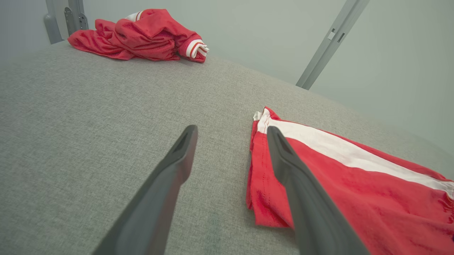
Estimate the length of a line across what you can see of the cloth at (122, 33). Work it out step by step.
Physical span ≈ 21.9 cm
Opposite edges: (75, 32), (200, 36)
Apparent span = √((200 − 75)² + (36 − 32)²) = 125 px
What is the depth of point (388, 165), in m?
0.240
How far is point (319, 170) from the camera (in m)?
0.207
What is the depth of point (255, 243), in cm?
15.2
